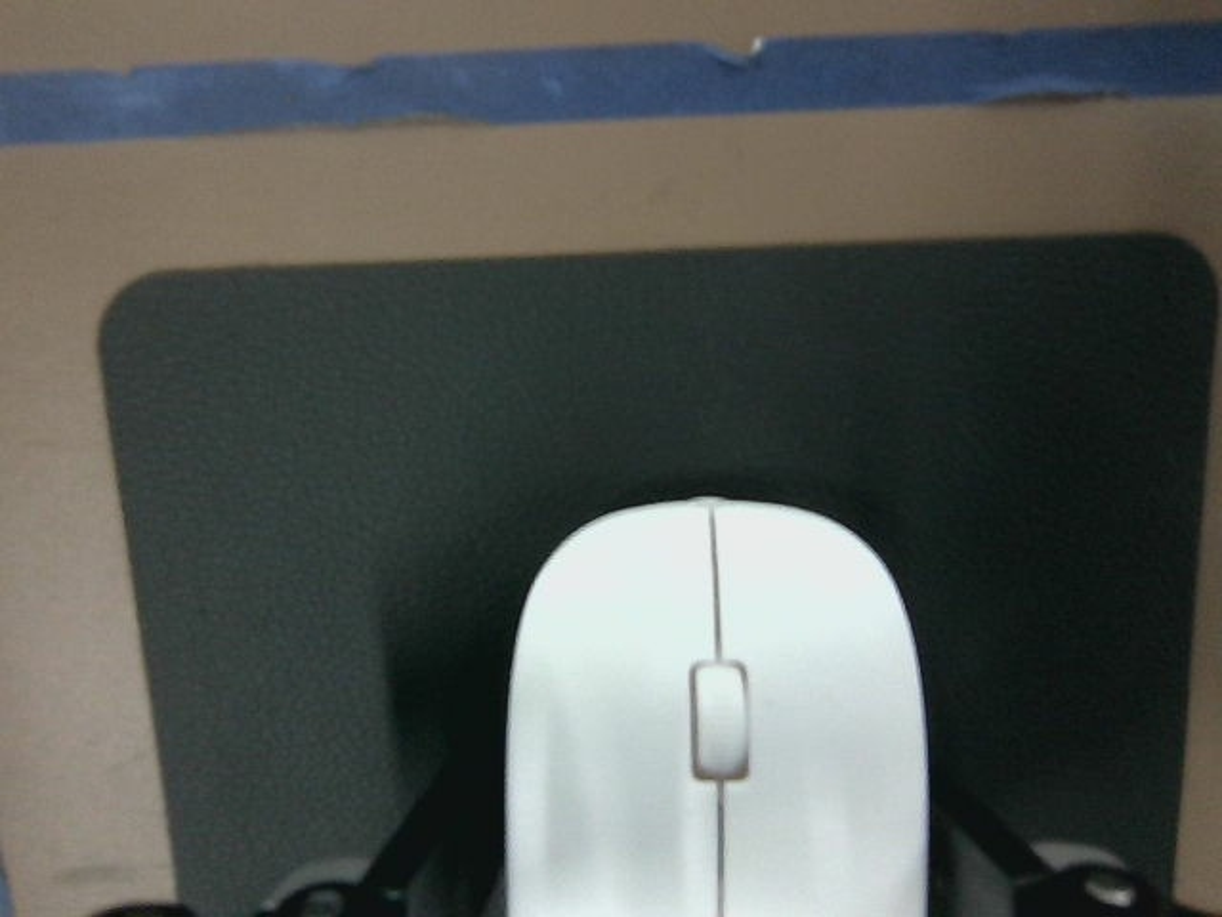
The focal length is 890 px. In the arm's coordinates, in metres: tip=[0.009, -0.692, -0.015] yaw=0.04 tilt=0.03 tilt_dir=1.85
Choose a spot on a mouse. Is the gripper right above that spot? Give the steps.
Mouse: pixel (715, 730)
Going straight down, the gripper lands at: (680, 778)
Offset right in the image ≈ 0.003 m
Offset up in the image ≈ 0.024 m
Image right, in the arm's axes = (cos(yaw), sin(yaw)) = (cos(0.04), sin(0.04)) = (0.999, 0.040)
Image up, in the arm's axes = (-sin(yaw), cos(yaw)) = (-0.040, 0.999)
Move = offset right × image right + offset up × image up = 0.003 × (0.999, 0.040) + 0.024 × (-0.040, 0.999) = (0.002, 0.024) m
New position = tip + move = (0.009, -0.692) + (0.002, 0.024) = (0.011, -0.668) m
Distance to move = √(0.002² + 0.024²) = 0.024 m
Lined up (within 0.02 m)? 0.024 ≥ 0.02, so no
